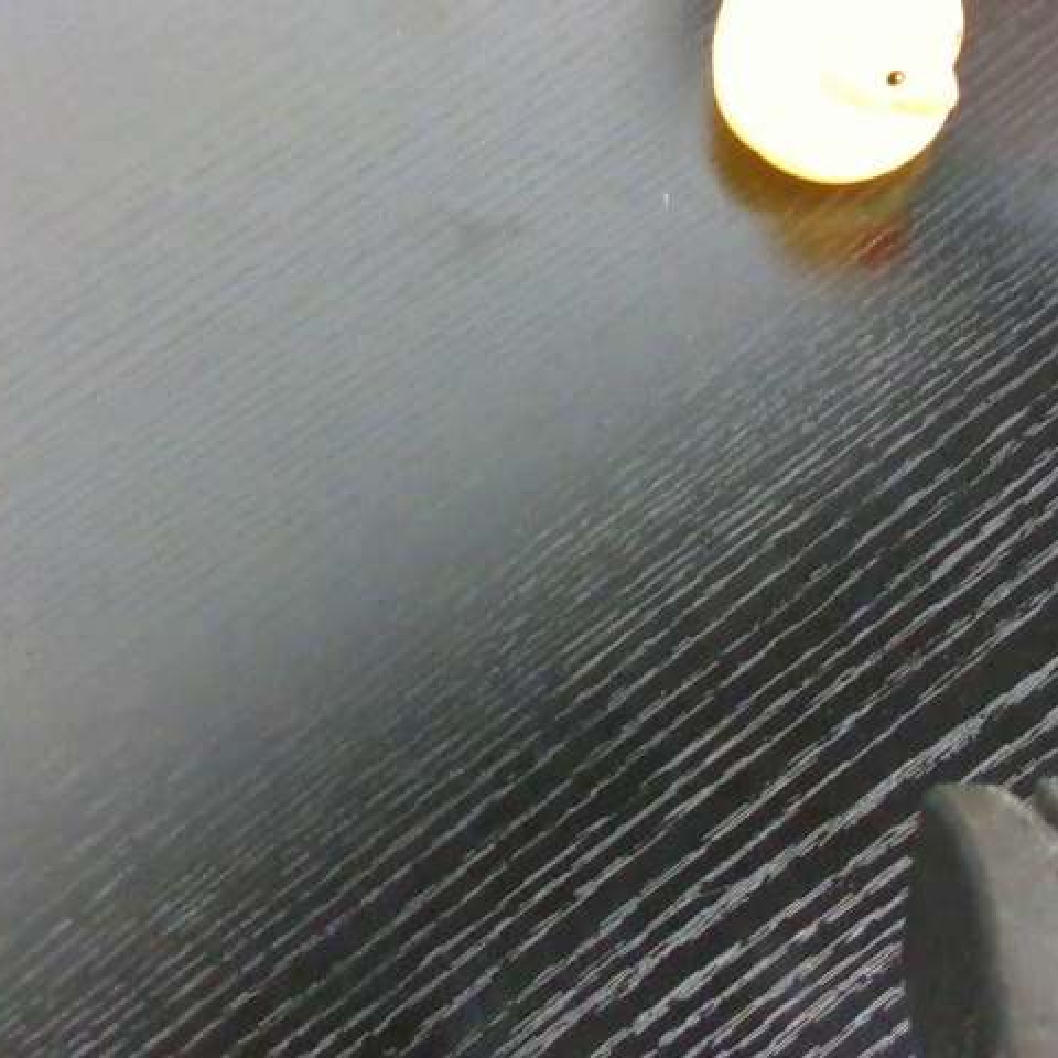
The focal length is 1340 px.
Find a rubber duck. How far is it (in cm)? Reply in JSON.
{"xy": [838, 89], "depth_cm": 25.5}
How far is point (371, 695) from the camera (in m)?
0.25
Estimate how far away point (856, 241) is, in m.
0.28
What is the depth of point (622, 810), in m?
0.24
